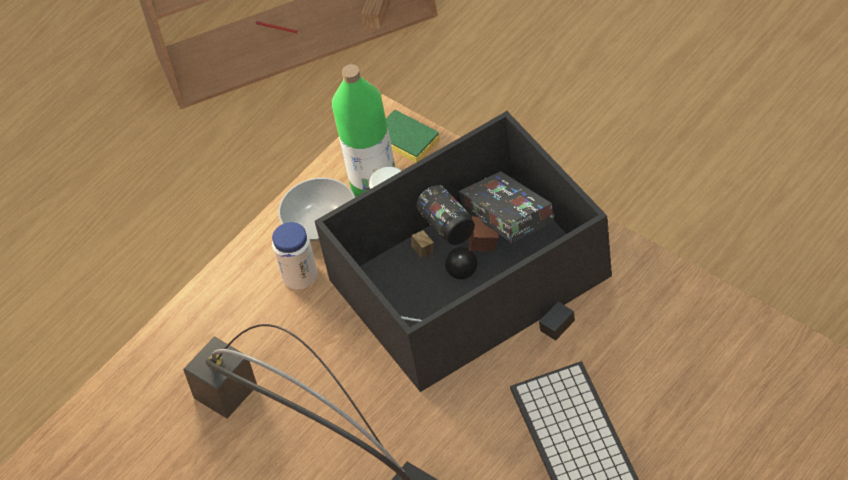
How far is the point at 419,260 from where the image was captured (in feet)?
12.281

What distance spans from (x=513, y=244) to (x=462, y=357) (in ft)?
0.882

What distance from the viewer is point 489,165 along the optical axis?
3.772m

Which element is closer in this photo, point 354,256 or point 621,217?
point 354,256

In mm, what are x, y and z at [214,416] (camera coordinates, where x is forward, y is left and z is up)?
(3592, 356, -300)

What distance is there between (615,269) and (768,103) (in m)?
1.312

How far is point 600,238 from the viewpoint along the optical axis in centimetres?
357.7

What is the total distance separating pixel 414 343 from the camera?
3.467 m

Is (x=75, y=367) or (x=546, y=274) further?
(x=75, y=367)

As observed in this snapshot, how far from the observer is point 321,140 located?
4947mm

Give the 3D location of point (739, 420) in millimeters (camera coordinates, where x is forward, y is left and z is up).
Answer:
(3466, -518, -296)

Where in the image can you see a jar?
[445,215]

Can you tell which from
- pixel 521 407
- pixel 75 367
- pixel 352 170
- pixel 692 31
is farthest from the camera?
pixel 692 31

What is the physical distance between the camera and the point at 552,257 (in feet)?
11.588

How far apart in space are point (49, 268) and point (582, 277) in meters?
1.630

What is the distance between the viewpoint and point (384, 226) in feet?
12.188

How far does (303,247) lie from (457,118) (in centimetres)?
134.4

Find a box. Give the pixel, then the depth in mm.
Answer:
[507, 207], 3623 mm

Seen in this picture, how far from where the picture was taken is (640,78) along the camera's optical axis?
4951mm
